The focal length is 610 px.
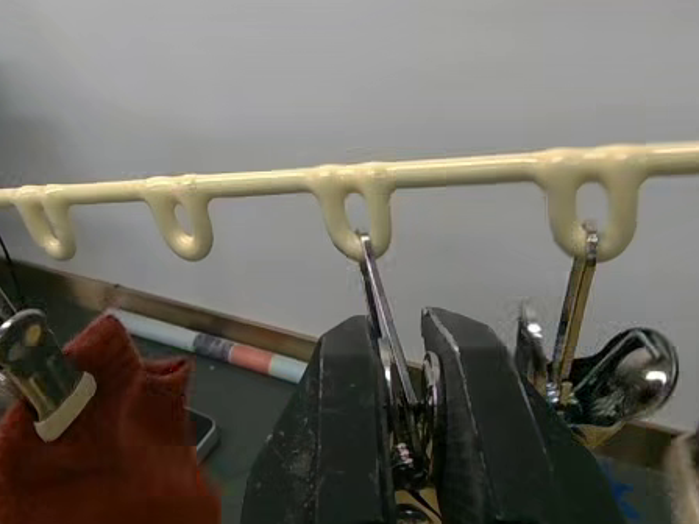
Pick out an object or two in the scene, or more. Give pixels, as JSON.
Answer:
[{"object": "clip hanger", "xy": [471, 175]}, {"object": "silver clip", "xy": [384, 328]}]

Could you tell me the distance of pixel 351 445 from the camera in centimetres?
6.6

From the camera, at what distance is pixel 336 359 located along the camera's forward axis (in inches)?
3.15

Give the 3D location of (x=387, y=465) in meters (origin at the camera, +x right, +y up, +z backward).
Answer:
(0.004, -0.021, -0.064)

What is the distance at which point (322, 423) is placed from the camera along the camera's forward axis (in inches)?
2.71

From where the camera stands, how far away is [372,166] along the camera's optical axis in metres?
0.107

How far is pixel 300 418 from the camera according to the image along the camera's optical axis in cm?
7.3

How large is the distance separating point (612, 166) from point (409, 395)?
0.158ft

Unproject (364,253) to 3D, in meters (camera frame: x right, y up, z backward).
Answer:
(0.003, 0.002, -0.109)

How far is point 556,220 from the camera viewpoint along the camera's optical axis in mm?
105

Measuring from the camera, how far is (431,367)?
88mm

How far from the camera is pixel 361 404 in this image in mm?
71
